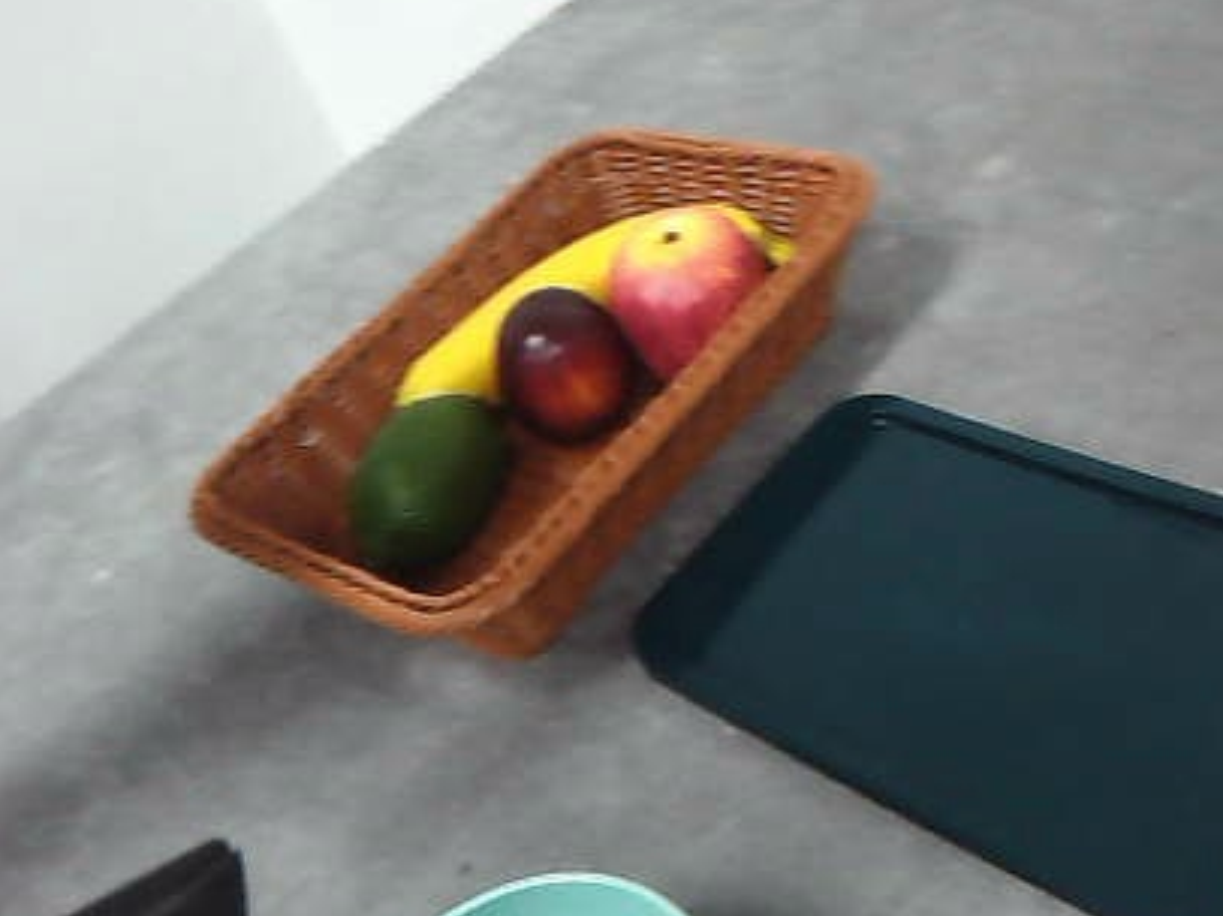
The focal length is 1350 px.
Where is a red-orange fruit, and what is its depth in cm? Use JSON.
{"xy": [688, 290], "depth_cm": 56.6}
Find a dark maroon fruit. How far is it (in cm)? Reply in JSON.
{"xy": [558, 363], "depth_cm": 56.7}
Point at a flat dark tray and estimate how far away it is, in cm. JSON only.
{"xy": [1064, 667], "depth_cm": 46.0}
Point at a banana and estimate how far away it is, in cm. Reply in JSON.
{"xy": [492, 332], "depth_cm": 60.8}
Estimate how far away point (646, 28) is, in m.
0.900
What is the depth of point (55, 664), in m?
0.619
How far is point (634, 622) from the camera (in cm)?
52.9
